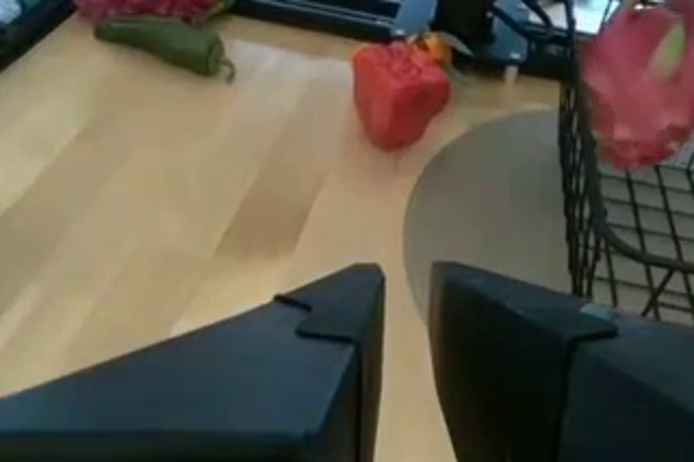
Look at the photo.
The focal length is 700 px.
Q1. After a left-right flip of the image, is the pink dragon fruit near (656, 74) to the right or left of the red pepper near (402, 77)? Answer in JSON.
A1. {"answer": "left"}

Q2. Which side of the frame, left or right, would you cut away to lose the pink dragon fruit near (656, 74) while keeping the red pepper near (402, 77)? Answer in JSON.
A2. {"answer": "right"}

